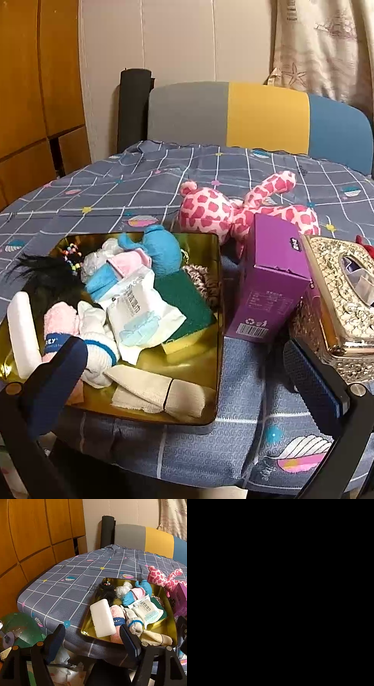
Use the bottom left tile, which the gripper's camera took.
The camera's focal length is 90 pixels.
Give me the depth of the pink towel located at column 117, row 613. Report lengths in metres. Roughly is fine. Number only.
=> 0.26
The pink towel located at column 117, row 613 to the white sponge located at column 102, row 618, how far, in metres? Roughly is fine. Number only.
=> 0.05
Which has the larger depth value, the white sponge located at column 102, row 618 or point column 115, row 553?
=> point column 115, row 553
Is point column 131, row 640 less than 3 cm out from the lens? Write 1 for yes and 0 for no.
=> 0
